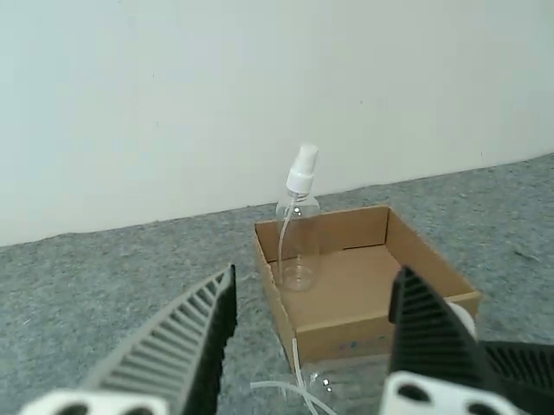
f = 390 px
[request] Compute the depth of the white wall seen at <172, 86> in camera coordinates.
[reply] 44.9 centimetres
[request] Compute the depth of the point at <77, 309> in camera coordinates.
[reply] 37.8 centimetres
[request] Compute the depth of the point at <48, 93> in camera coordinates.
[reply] 41.2 centimetres
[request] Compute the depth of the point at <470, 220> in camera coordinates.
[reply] 51.6 centimetres
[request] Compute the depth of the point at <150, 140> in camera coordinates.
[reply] 47.0 centimetres
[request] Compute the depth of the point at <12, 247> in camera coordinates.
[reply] 46.9 centimetres
